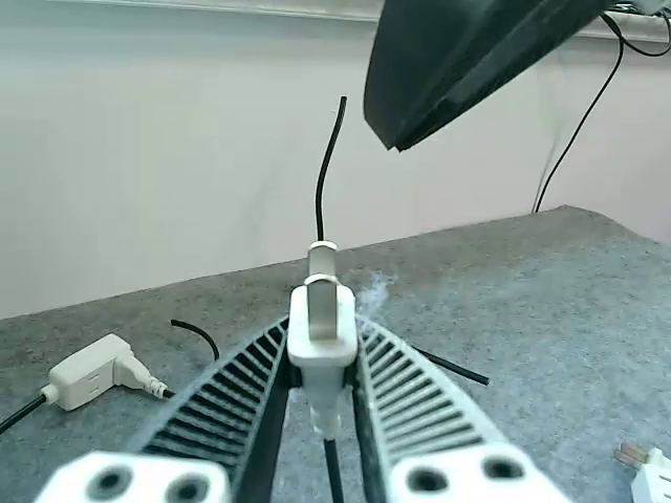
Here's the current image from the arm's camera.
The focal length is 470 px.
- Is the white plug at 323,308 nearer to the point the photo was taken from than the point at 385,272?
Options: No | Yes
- Yes
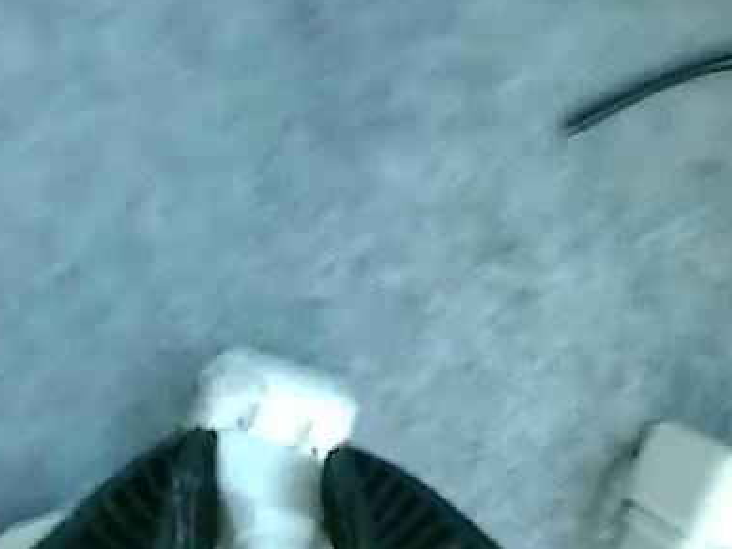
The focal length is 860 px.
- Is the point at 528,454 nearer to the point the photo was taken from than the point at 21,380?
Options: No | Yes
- No
